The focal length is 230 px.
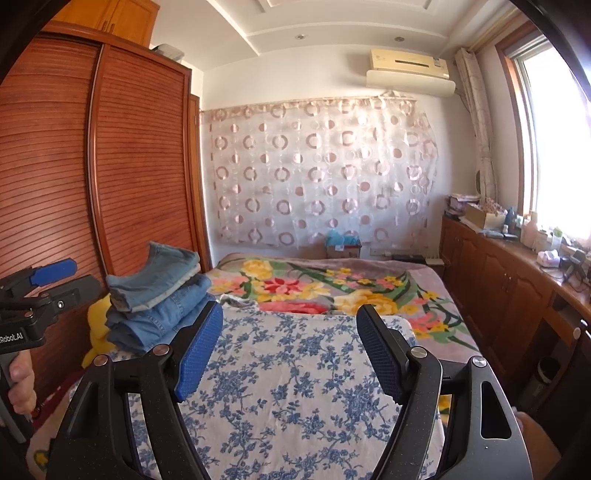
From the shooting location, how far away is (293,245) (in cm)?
230.4

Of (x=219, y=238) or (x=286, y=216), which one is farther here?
(x=219, y=238)

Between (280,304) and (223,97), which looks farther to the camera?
(223,97)

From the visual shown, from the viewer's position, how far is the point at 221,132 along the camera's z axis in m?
2.099

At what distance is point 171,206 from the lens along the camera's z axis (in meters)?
1.199

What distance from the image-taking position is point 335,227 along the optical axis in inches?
85.41

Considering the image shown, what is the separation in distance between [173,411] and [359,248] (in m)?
2.020

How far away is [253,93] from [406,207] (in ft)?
6.230

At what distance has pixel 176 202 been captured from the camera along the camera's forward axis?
1.231 m

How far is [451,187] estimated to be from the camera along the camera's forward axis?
69.47 inches

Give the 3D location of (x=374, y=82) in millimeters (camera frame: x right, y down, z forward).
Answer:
(778, -1474, 1581)

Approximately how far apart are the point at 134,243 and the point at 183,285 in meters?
0.667

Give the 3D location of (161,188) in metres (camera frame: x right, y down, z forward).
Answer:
(-0.709, -0.314, 1.097)

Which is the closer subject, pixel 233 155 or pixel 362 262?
pixel 362 262

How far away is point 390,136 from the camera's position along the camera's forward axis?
5.813ft

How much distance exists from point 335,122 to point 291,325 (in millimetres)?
1934

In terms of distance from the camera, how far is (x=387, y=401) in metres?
0.285

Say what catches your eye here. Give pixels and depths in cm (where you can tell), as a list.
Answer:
- sheet (288, 388): 34.0 cm
- flowered blanket (332, 292): 120.7 cm
- slatted wooden wardrobe (55, 185)
